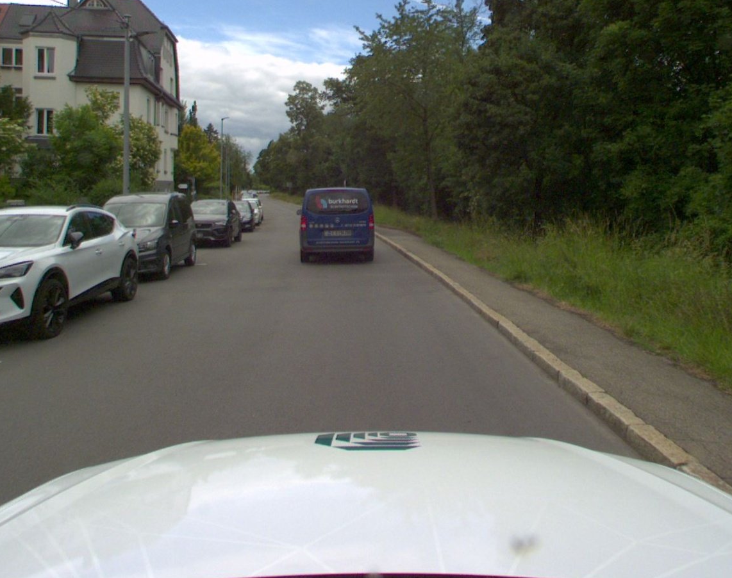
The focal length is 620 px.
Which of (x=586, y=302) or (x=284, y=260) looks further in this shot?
(x=284, y=260)

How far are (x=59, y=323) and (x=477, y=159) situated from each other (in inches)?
666

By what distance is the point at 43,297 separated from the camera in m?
7.19

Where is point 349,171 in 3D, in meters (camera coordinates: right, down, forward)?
(-2.13, -14.80, 77.56)

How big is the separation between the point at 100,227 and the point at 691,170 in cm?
1397

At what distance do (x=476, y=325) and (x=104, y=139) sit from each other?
27236 mm

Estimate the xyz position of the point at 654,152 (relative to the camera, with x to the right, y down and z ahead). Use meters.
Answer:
(7.97, -3.76, 16.92)

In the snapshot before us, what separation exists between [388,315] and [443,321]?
0.71 m

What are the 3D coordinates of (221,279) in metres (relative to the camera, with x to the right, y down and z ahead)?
(-2.45, -0.20, 10.57)

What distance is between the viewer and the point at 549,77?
63.2 feet

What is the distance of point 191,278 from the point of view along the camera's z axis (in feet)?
34.2

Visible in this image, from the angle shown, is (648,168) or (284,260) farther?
(648,168)

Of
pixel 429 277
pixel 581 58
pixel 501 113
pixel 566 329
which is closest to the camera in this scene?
pixel 566 329

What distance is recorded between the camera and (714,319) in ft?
18.9

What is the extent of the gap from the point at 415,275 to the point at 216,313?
4982 millimetres

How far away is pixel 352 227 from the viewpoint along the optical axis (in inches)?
572

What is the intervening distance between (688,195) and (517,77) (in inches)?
277

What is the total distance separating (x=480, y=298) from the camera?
26.8 ft

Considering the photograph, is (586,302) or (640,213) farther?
(640,213)

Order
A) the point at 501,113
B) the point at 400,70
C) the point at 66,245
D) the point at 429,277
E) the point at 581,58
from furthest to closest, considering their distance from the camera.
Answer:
1. the point at 400,70
2. the point at 581,58
3. the point at 501,113
4. the point at 429,277
5. the point at 66,245

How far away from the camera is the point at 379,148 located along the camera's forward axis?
69.0 meters

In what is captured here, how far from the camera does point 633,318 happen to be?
7.04m

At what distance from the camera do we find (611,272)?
9833mm
